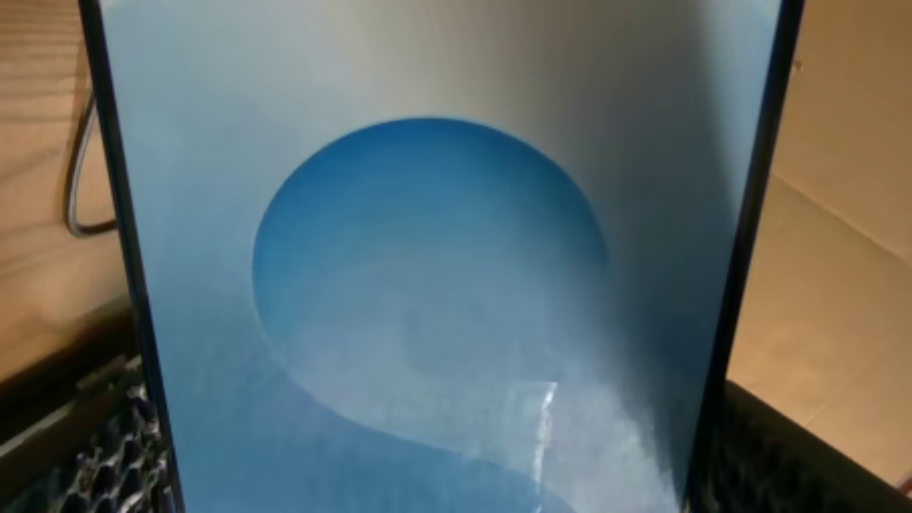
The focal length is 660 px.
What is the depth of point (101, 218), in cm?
36.6
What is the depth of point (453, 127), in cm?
7.4
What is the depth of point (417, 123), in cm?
7.4
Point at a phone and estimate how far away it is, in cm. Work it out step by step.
Position in the image: (439, 39)
Endpoints: (113, 189), (762, 193)
Size in the image = √((762 − 113)² + (193 − 189)²) = 649 px
Real size ≈ 7.6 cm
Distance = focal length × real size ÷ size in the image = 660 × 7.6 ÷ 649 = 7.7 cm
